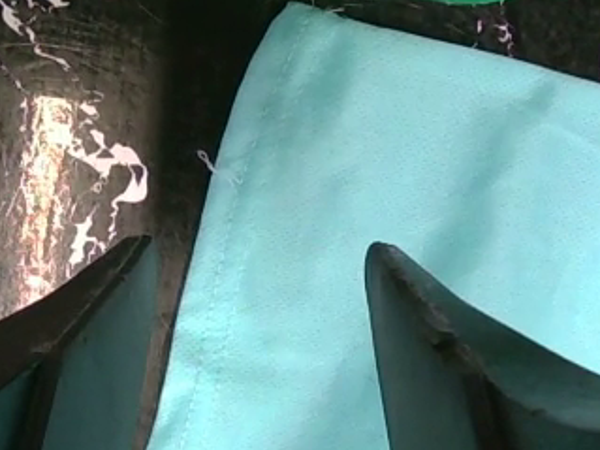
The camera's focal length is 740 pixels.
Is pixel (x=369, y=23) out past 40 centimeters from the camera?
No
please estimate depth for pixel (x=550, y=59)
Approximately 21.0 centimeters
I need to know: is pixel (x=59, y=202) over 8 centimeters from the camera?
Yes
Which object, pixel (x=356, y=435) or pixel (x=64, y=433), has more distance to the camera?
Pixel (x=356, y=435)
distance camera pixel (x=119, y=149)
Approximately 20.1 centimeters
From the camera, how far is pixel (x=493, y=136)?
Approximately 21.1 centimeters
